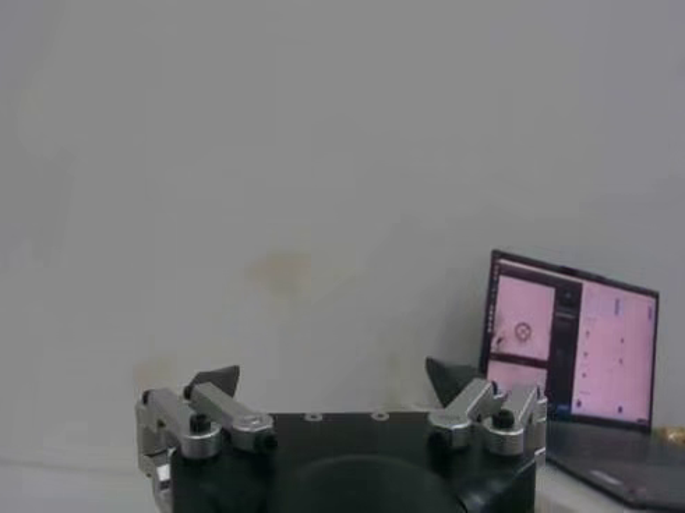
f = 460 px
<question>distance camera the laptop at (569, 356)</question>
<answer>About 29.0 in.</answer>
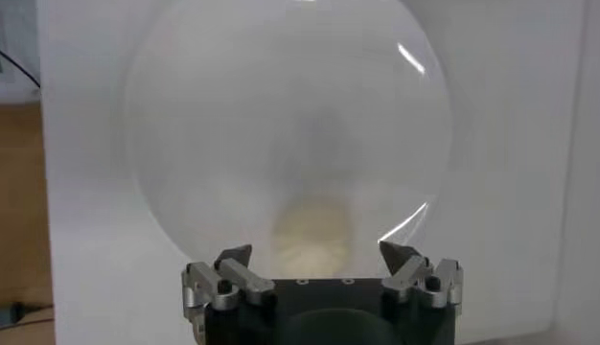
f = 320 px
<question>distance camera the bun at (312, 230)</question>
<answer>About 12.8 in.</answer>
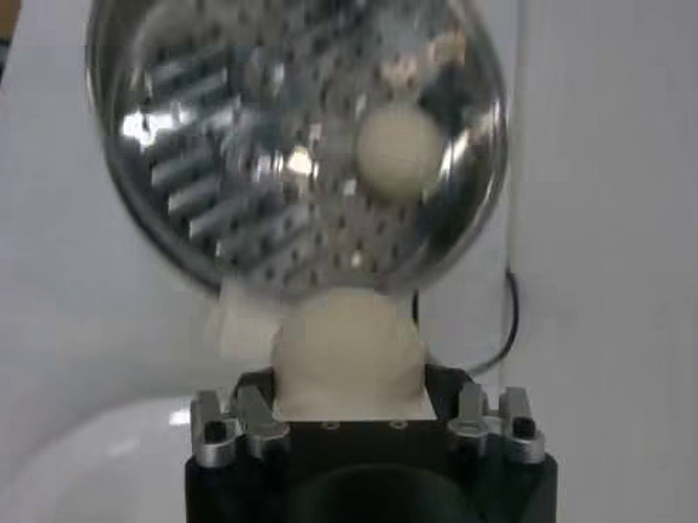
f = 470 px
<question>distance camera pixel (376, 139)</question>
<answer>About 14.8 in.</answer>
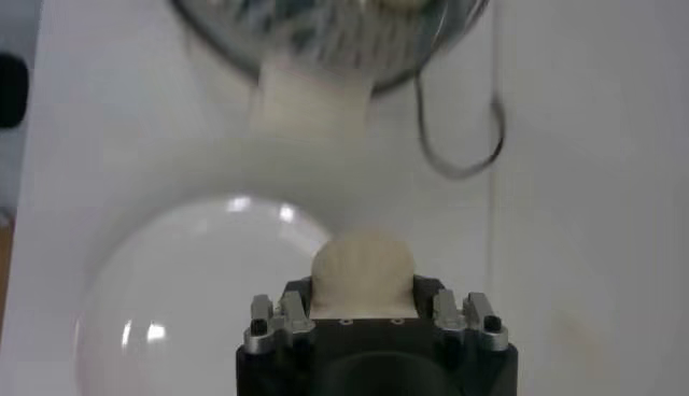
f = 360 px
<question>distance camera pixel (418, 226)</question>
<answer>About 19.8 in.</answer>
